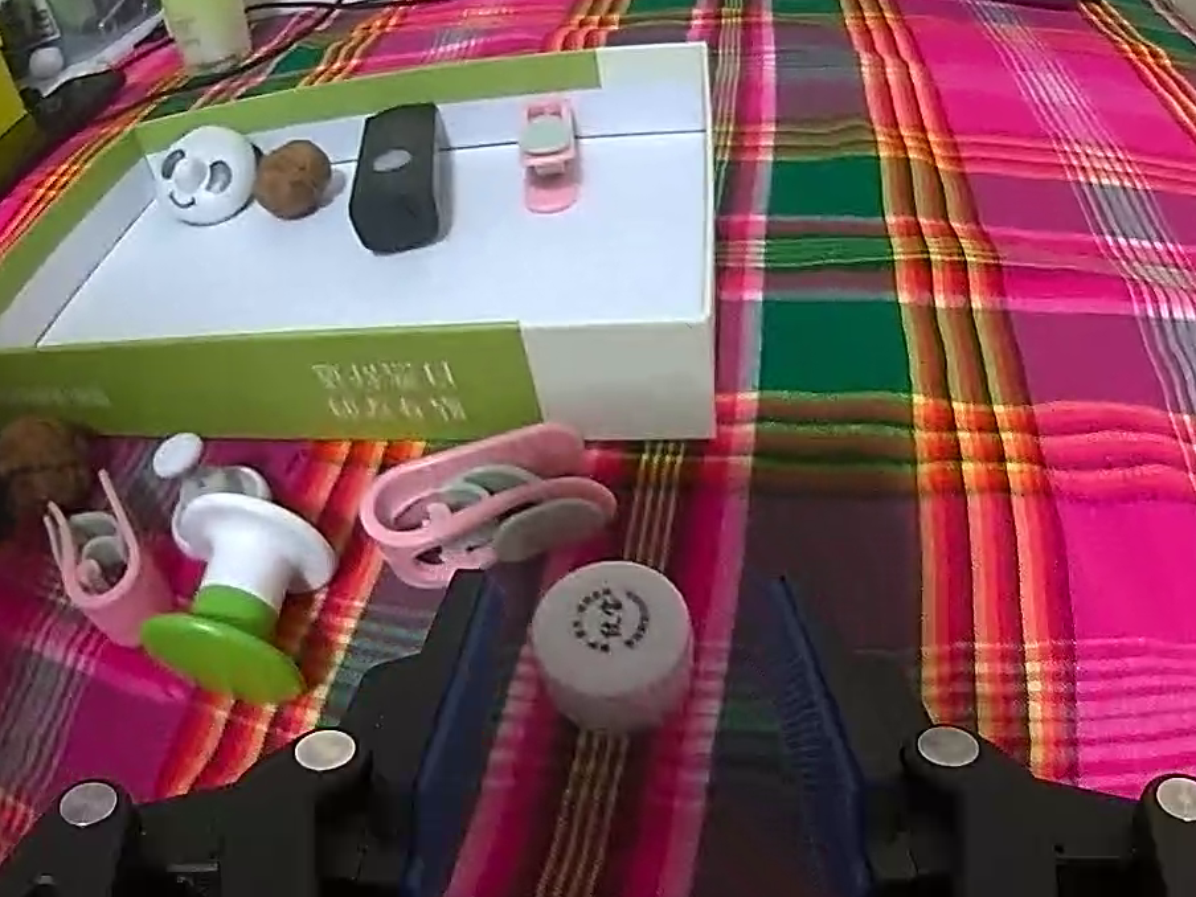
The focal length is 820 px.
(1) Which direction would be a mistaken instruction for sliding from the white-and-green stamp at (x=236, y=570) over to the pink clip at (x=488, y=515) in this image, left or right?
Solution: Left.
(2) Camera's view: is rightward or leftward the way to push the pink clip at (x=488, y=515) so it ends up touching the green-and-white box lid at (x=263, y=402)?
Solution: Leftward.
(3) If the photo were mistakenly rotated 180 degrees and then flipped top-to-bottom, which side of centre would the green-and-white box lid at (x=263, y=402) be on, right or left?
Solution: Right.
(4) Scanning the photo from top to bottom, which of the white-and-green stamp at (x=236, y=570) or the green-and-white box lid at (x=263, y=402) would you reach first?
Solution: The green-and-white box lid.
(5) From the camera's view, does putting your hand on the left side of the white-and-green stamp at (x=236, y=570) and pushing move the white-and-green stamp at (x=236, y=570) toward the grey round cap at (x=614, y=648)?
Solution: Yes.
